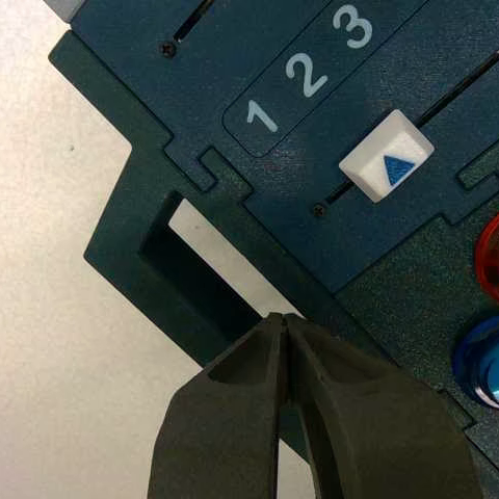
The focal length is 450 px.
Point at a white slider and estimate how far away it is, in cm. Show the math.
Location: (387, 155)
Endpoints: (356, 185), (417, 128)
Size in pixels = √((417 − 356)² + (185 − 128)²) = 83 px
Actual size ≈ 1.8 cm
Depth = focal length × actual size ÷ size in pixels = 450 × 1.8 ÷ 83 = 9.8 cm
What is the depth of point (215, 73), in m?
0.110
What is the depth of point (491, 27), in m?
0.101
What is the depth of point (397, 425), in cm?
7.2
